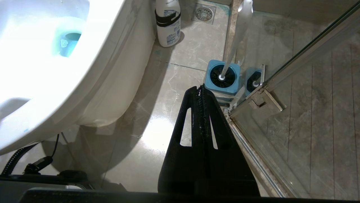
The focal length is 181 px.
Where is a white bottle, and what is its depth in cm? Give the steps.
Pixel: (168, 22)
Endpoints: (155, 24), (180, 24)
Size in pixels = 180 - 155 = 25 px
Real size ~ 9.5 cm
Distance = focal length * real size / size in pixels = 181 * 9.5 / 25 = 68.8 cm
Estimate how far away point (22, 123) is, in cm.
26.2
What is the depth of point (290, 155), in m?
0.64
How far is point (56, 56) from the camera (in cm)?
49.6
